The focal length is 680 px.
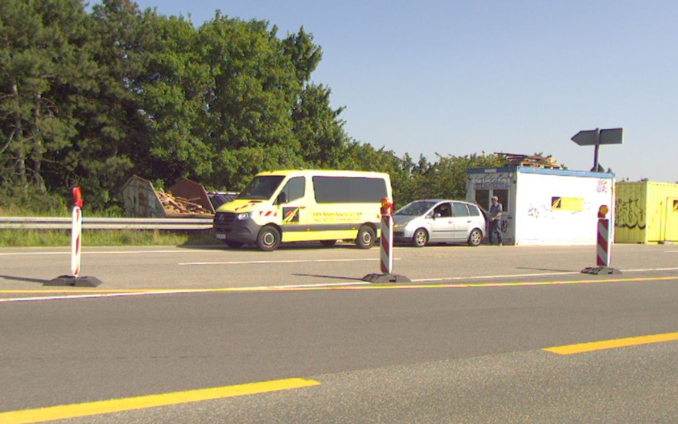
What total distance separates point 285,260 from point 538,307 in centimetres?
599

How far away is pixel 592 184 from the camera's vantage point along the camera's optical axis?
2879 cm

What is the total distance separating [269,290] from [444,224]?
14.3 m

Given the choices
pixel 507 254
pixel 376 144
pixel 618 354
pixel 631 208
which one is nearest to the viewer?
pixel 618 354

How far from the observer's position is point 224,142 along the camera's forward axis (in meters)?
29.1

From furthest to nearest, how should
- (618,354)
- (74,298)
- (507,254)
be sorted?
(507,254) → (74,298) → (618,354)

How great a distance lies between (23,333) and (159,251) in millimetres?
8837

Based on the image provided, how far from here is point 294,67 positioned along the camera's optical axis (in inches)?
1352

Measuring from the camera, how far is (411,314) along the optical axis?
926 cm

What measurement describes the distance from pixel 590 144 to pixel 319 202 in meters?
22.0

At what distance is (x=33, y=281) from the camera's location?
1014 cm

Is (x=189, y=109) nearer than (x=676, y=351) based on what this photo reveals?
No

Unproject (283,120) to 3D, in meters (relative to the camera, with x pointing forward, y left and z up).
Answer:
(32.16, 2.71, 4.16)

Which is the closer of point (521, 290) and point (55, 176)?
point (521, 290)

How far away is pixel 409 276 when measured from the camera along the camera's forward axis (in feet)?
41.7

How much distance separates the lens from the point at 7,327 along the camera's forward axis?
704cm

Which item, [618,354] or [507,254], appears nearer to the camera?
[618,354]

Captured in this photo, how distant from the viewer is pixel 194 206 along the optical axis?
21.8 meters

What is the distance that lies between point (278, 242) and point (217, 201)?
247 centimetres

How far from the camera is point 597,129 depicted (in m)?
37.1

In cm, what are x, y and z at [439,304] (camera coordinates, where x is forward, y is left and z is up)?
(1006, -142, -128)

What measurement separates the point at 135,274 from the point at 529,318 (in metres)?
6.30

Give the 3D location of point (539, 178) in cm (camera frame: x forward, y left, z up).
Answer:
(2682, -750, 122)
